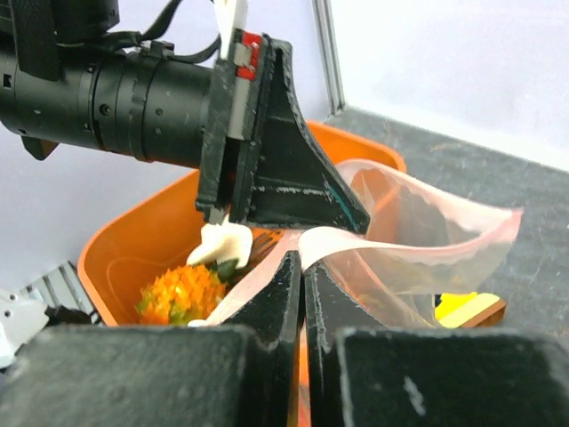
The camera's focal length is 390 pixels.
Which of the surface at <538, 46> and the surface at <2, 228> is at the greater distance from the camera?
The surface at <2, 228>
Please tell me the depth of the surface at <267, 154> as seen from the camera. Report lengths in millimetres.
213 mm
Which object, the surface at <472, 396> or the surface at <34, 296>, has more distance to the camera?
The surface at <34, 296>
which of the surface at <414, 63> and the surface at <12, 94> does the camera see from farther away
The surface at <414, 63>
